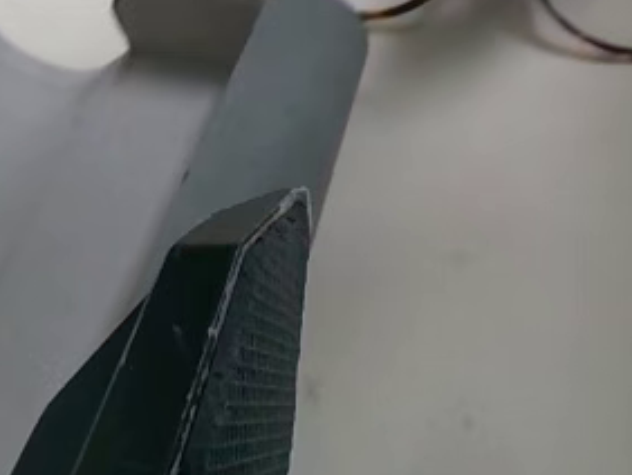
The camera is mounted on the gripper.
**Question:** In the actual world, the surface at [95, 148] is how far from the surface at [435, 303]? A rough figure will do.
**Answer:** Approx. 86 millimeters

**Question:** Looking at this photo, is the surface at [523, 438] or the surface at [95, 148] farther from where the picture was taken?
**Answer:** The surface at [95, 148]

**Question:** Say the depth of the surface at [189, 455]. A rough figure will do.
**Answer:** Approx. 65 millimeters

**Question:** What depth would a depth sensor at the camera report for the surface at [263, 220]? A rough figure will do.
**Answer:** Approx. 90 millimeters

**Question:** In this picture, how far from the camera is the surface at [274, 48]? A rough figure will do.
**Answer:** Approx. 169 millimeters

**Question:** Is the surface at [426, 166] more distant from the camera than 300 millimeters?
**Answer:** No

**Question:** What is the depth value of the surface at [435, 303]? A rough figure will do.
**Answer:** Approx. 162 millimeters

